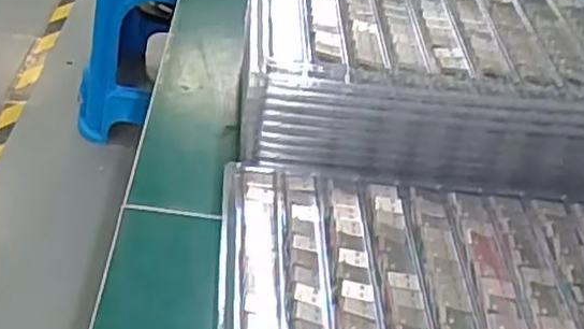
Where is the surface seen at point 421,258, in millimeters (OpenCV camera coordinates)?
(78, 57, 472)

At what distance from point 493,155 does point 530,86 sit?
57 mm

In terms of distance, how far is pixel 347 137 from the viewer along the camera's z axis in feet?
1.691

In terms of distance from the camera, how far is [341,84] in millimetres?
489

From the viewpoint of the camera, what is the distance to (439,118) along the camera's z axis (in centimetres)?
51.1

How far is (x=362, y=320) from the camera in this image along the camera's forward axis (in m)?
0.432

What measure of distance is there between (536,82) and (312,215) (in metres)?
0.172

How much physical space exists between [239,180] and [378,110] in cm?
10.5

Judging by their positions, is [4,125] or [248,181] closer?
[248,181]

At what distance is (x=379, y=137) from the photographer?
0.518 meters

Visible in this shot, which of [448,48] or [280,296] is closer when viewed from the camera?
[280,296]

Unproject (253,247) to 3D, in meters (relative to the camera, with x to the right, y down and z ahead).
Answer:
(-0.025, 0.052, 0.460)

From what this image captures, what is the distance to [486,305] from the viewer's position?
1.475 ft

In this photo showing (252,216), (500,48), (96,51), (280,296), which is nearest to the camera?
(280,296)

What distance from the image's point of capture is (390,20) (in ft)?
1.780

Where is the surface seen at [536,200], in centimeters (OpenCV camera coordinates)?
(16.3, 2.3, 53.0)

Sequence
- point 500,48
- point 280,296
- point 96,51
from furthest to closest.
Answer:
1. point 96,51
2. point 500,48
3. point 280,296

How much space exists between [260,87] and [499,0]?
0.715 feet

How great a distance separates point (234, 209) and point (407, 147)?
0.130 meters

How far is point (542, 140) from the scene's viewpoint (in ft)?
1.728

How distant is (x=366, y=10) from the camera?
1.814 feet

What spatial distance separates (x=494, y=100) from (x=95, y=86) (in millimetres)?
1280

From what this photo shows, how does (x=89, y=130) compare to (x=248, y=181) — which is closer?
(x=248, y=181)
